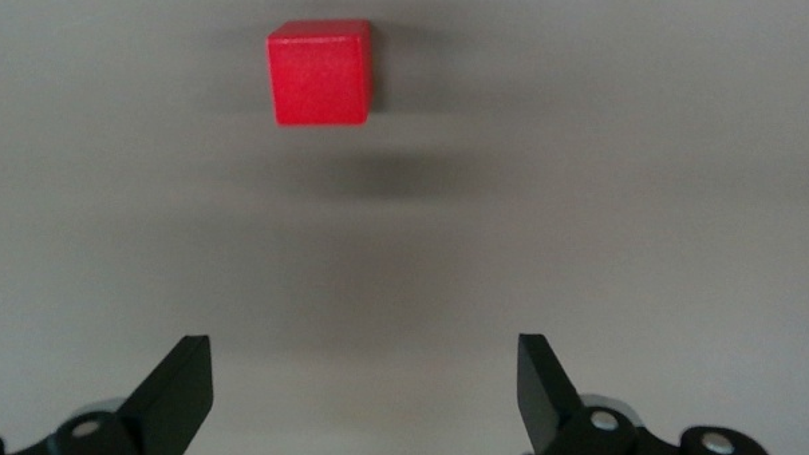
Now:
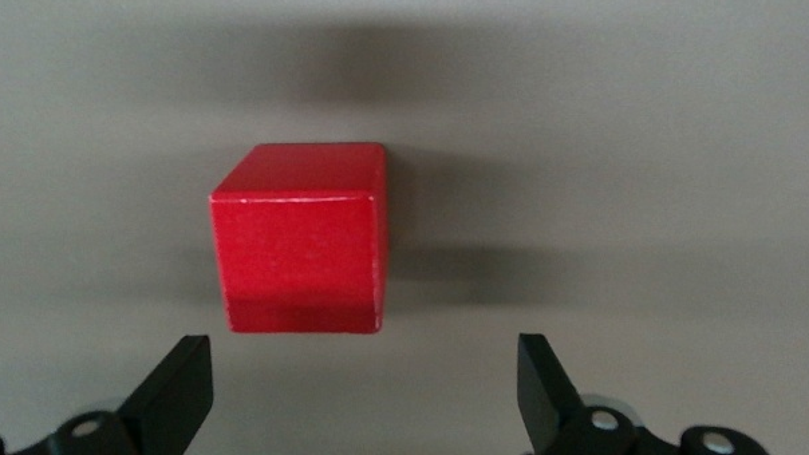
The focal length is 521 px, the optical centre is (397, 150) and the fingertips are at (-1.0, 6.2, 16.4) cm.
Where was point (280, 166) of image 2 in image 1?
[305, 28]
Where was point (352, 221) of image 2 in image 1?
[348, 53]
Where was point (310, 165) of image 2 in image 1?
[322, 28]
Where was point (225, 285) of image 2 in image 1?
[274, 95]
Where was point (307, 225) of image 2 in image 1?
[322, 56]
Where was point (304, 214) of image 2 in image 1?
[320, 49]
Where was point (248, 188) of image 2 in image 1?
[288, 35]
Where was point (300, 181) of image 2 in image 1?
[317, 32]
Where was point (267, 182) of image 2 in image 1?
[298, 33]
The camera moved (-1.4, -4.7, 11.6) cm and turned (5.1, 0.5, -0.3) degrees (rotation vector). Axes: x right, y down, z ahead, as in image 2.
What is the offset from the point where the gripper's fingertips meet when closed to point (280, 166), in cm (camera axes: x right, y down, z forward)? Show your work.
Match in image 1: (305, 28)
Lens distortion: small
Corrected for the turn = (305, 28) rotated by (-5.1, -0.5, 0.3) degrees = (302, 75)
Shift in y = 75 - 166 = -91 px
Pixels from centre = 75 - 150 = -75 px
Depth = (focal length * move down - pixels from centre * move ahead) / shift = (521 * (-4.7) - (-75) * 11.6) / (-91) = (-2448.7 - (-870)) / (-91) = -1578.7 / (-91) = 17.3 cm
Right of the camera = (x - centre x) * depth / focal length = (280 - 397) * 17.3 / 521 = -3.9 cm
Down from the camera = (y - centre y) * depth / focal length = (166 - 150) * 17.3 / 521 = 0.5 cm
Offset = (right, down, depth) - fingertips = (-3.9, 0.5, 17.3) - (-1.0, 6.2, 16.4) = (-2.9, -5.7, 0.9) cm
Is that point where the fingertips would close? no
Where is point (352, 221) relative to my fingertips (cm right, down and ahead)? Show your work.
Match in image 1: (348, 53)
Lens distortion: small
Corrected for the turn = (348, 53) rotated by (-5.1, -0.5, 0.3) degrees = (344, 100)
Shift in y = 100 - 221 = -121 px
Pixels from centre = 100 - 150 = -50 px
Depth = (focal length * move down - pixels from centre * move ahead) / shift = (521 * (-4.7) - (-50) * 11.6) / (-121) = (-2448.7 - (-580)) / (-121) = -1868.7 / (-121) = 15.4 cm
Right of the camera = (x - centre x) * depth / focal length = (352 - 397) * 15.4 / 521 = -1.3 cm
Down from the camera = (y - centre y) * depth / focal length = (221 - 150) * 15.4 / 521 = 2.1 cm
Offset = (right, down, depth) - fingertips = (-1.3, 2.1, 15.4) - (-1.0, 6.2, 16.4) = (-0.3, -4.1, -1.0) cm
Is that point where the fingertips would close? no
